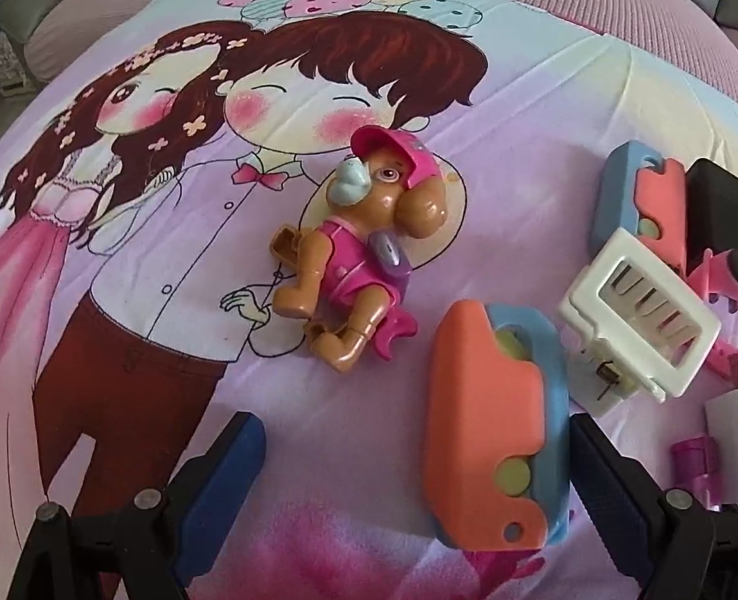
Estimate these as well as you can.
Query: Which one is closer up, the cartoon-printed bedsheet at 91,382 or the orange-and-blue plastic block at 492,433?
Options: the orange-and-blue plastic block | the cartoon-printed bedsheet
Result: the orange-and-blue plastic block
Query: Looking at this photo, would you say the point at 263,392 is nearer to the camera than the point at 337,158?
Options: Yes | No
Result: Yes
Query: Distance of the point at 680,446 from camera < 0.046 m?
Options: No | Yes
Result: No
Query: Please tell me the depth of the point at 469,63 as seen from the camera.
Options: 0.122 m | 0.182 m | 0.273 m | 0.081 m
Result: 0.182 m
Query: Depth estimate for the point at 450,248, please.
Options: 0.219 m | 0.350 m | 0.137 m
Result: 0.137 m
